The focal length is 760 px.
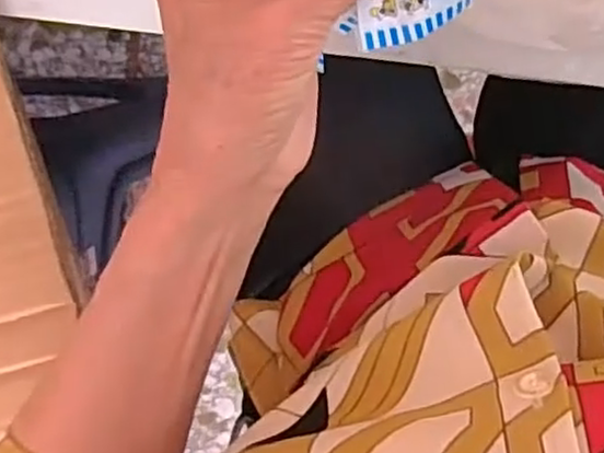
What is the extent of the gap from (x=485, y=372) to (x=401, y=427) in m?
0.036

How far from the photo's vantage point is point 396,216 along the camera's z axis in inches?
17.38

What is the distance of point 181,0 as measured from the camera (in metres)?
0.239

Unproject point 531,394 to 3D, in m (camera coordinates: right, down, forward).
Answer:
(0.073, 0.051, 0.241)

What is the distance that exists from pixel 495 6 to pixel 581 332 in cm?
13.8

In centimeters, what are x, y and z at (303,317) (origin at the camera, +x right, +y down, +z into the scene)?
(0.3, 4.7, 42.4)

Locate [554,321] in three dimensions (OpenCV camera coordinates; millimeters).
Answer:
(98, 35, 293)

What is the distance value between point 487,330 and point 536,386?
0.030 m

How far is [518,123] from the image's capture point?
1.808ft

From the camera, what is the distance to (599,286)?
0.310m

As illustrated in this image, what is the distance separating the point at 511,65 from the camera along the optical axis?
1.128ft

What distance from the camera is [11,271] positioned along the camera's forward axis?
0.393 metres

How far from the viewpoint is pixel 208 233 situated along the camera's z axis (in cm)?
26.8

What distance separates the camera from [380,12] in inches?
9.51

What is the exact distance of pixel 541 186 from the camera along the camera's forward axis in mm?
408
